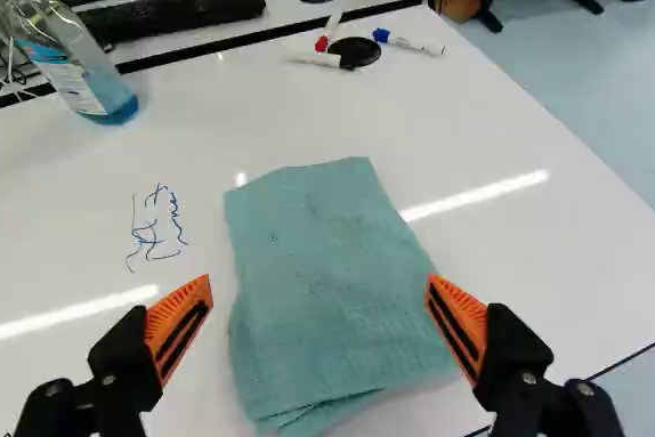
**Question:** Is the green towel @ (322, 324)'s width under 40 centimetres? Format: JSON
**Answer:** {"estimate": true}

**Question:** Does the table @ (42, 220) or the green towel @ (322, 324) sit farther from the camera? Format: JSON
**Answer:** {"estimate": "table"}

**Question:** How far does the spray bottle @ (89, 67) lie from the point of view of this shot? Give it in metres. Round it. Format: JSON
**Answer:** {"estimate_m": 0.33}

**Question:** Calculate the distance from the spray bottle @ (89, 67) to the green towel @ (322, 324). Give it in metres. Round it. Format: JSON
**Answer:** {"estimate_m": 0.41}

